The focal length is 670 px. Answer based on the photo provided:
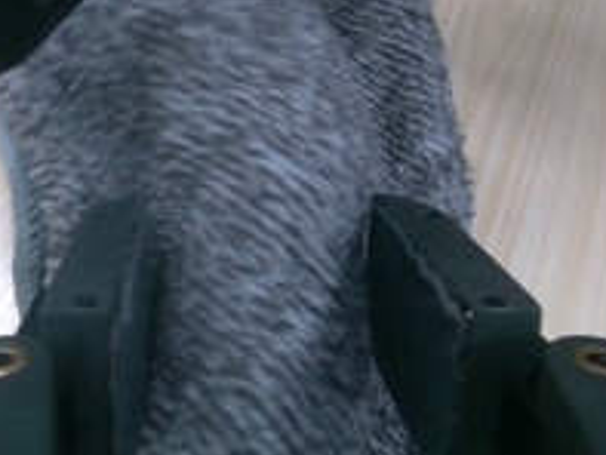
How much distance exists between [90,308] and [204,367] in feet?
0.06

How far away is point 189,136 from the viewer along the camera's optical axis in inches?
3.86

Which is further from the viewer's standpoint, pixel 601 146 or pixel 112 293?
pixel 601 146

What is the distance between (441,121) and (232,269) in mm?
61

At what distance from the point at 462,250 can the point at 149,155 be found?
4.6cm

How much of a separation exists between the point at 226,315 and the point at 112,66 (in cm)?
4.8

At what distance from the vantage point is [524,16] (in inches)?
8.74

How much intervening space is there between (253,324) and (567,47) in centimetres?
17.3

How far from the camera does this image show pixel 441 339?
7.9 cm

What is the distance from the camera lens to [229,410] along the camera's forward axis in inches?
3.17

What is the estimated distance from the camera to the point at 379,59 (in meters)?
0.13

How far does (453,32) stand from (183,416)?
16.3 centimetres

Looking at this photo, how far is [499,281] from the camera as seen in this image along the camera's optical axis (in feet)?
0.26

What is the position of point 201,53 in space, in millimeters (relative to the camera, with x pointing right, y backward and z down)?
(-17, -106, -28)

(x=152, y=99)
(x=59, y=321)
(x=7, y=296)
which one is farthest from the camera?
(x=7, y=296)

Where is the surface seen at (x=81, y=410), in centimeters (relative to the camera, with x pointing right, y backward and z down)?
(-2.3, -6.9, 2.0)

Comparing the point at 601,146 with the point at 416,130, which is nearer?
the point at 416,130

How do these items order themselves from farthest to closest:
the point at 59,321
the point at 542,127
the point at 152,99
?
1. the point at 542,127
2. the point at 152,99
3. the point at 59,321

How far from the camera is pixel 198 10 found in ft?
0.37

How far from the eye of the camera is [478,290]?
78 millimetres

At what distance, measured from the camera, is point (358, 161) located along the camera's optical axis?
110 mm

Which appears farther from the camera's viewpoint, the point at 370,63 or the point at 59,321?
the point at 370,63

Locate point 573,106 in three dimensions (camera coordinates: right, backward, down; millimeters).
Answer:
(76, -205, -35)
